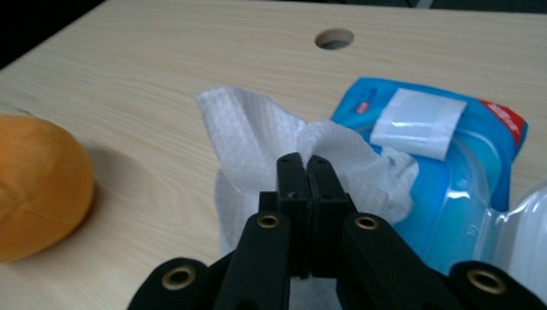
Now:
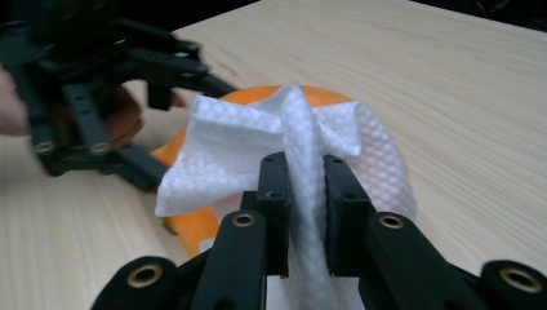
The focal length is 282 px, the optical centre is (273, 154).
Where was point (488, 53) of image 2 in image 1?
[225, 30]
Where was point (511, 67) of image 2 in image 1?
[236, 38]
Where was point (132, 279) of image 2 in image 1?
on the gripper
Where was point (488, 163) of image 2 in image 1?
[200, 120]
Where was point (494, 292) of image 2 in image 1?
on the gripper
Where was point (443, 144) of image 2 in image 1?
[175, 116]
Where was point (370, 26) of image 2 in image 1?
[147, 32]
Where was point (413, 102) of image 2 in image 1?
[163, 91]
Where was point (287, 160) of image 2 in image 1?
moved
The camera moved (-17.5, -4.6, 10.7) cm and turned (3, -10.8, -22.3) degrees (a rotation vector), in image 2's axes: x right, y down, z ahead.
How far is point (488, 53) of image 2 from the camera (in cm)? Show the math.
In image 1: (225, 30)
Lens distortion: small
With the camera's turn undone = (225, 30) rotated by (-3, 10.8, 22.3) degrees = (324, 48)
Parallax in x = 324 - 488 = -164 px
Pixels from centre = 324 - 273 = 51 px
Depth = (focal length * move right - pixels from centre * move ahead) / parallax = (282 * (-17.5) - 51 * 10.7) / (-164) = (-4935 - 545.7) / (-164) = -5480.7 / (-164) = 33.4 cm
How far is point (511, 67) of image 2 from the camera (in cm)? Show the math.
In image 1: (236, 38)
Lens distortion: small
With the camera's turn undone = (236, 38) rotated by (-3, 10.8, 22.3) degrees = (332, 59)
Parallax in x = 332 - 511 = -179 px
Pixels from centre = 332 - 273 = 59 px
Depth = (focal length * move right - pixels from centre * move ahead) / parallax = (282 * (-17.5) - 59 * 10.7) / (-179) = (-4935 - 631.3) / (-179) = -5566.3 / (-179) = 31.1 cm
